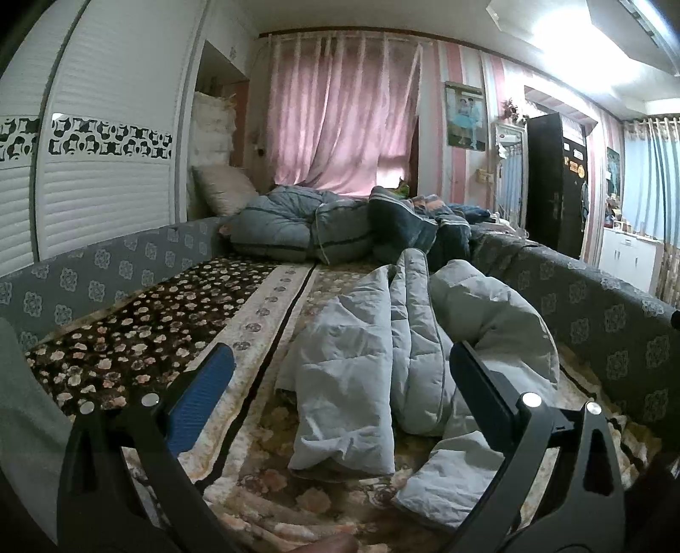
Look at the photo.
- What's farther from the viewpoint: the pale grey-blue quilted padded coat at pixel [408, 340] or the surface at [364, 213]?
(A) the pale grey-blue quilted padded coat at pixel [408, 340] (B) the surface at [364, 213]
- (B)
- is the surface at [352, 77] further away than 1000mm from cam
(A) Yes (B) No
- (A)
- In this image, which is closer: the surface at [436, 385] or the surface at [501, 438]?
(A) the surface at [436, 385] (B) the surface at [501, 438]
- (B)
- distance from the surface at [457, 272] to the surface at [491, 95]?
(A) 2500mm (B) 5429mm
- (A)
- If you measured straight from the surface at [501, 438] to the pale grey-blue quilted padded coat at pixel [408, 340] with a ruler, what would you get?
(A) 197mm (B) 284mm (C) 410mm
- (C)
